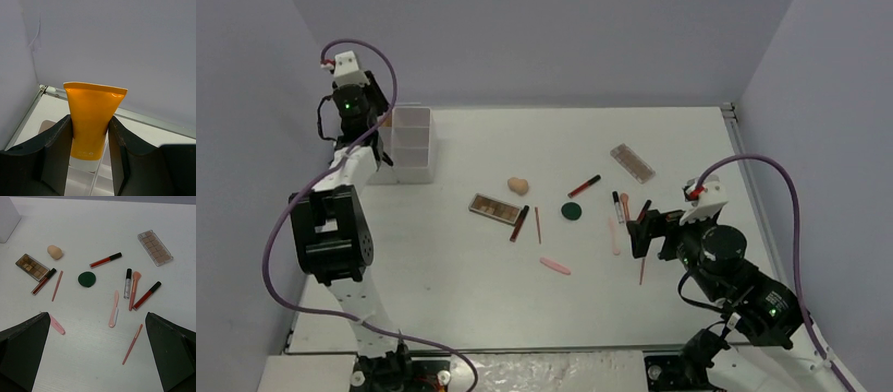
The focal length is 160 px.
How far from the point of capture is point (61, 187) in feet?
0.325

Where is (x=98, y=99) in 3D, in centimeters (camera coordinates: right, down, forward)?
(0.1, 0.1, 12.0)

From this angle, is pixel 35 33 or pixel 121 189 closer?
pixel 121 189

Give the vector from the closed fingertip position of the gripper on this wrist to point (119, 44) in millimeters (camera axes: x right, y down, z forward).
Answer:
(45, -113, 132)

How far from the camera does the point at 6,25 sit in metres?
0.255

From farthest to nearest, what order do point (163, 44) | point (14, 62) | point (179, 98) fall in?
point (179, 98)
point (14, 62)
point (163, 44)

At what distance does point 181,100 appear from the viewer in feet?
1.153

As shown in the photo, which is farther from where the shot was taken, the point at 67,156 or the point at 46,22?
the point at 46,22

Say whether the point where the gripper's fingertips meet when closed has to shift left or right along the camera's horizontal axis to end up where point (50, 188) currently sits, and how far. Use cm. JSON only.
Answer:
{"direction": "left", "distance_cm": 1.7}

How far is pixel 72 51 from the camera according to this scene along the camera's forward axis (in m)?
0.322

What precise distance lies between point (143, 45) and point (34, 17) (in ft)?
0.644

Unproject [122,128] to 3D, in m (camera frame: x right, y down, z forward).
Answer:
(0.017, 0.021, 0.110)

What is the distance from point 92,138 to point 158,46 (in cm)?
20.3

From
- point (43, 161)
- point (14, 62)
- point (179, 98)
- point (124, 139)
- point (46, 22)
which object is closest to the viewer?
point (43, 161)

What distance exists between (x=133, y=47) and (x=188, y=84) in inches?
5.27

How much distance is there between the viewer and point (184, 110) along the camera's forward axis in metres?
0.376

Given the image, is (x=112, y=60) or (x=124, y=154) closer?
(x=124, y=154)

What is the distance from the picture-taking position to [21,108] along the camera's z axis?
0.378m

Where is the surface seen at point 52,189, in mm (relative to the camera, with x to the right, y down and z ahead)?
(-24, 47, 80)

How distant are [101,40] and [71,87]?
0.637 feet

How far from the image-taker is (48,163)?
2.87 inches

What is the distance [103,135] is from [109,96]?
40 millimetres

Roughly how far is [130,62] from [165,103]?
0.144 metres

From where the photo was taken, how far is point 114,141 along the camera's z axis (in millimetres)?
99

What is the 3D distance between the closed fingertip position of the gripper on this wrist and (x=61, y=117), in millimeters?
246

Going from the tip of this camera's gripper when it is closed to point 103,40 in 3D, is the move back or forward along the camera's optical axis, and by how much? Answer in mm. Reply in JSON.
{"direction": "forward", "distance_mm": 134}

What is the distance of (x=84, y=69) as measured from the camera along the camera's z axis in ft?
1.171
